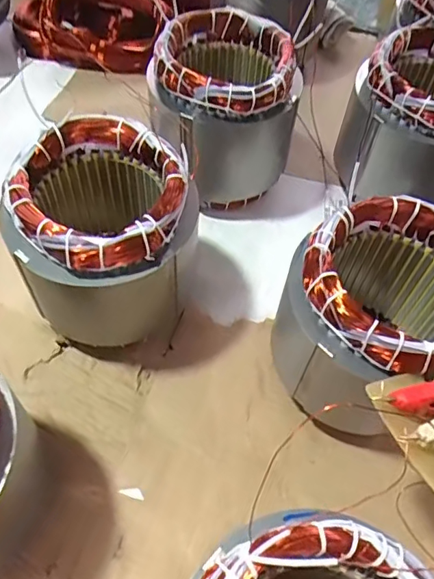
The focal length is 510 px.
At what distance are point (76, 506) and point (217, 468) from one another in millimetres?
117

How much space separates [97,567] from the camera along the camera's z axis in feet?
1.268

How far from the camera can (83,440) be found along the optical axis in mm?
439

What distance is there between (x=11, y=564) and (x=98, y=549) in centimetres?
6.5

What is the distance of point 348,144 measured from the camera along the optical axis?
57.5 centimetres

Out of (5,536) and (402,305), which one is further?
(402,305)

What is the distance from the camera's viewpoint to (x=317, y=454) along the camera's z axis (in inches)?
17.59

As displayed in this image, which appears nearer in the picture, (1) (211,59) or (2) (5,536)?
(2) (5,536)

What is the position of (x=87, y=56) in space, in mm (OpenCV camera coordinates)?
(-184, -332, 716)

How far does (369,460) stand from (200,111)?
1.161ft

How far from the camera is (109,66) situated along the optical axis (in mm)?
717

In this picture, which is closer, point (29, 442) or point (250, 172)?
point (29, 442)

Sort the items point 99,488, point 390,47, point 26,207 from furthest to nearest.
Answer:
1. point 390,47
2. point 99,488
3. point 26,207

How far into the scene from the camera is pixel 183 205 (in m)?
0.400

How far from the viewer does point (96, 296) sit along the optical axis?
38.1 cm

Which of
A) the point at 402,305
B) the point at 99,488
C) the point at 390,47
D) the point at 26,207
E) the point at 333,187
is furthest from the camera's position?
the point at 333,187

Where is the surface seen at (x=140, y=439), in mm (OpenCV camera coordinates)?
(-66, 130, 441)

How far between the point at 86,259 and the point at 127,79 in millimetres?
454

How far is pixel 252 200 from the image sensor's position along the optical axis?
1.912 ft

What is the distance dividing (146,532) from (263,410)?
139 millimetres

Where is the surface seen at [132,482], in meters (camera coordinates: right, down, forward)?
(-0.070, 0.159, 0.420)

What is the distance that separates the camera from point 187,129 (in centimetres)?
48.6

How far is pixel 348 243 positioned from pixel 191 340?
0.612 ft
